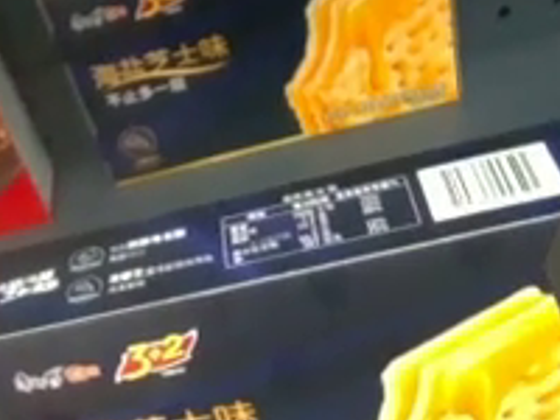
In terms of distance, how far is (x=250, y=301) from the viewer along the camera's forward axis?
0.220 metres

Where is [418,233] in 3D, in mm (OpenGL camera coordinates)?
(31, -6, -220)

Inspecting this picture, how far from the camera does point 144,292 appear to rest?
0.725 ft

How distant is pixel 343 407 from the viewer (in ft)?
0.815

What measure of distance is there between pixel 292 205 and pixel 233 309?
32mm

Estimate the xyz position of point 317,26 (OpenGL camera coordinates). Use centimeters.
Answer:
(1.4, 7.4, -39.4)

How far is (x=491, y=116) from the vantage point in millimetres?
417

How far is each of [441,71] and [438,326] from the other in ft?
0.677

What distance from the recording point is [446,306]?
230 millimetres

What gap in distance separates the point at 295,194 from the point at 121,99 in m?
0.183

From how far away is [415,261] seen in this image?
0.220 m

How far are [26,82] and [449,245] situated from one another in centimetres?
27.1

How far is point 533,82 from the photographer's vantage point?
1.409 feet

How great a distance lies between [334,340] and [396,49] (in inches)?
8.04

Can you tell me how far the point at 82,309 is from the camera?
0.724ft

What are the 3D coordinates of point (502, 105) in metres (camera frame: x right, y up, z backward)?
(0.093, 0.044, -0.422)

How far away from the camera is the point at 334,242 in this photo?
0.732 feet

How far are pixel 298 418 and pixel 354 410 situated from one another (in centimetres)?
1.5
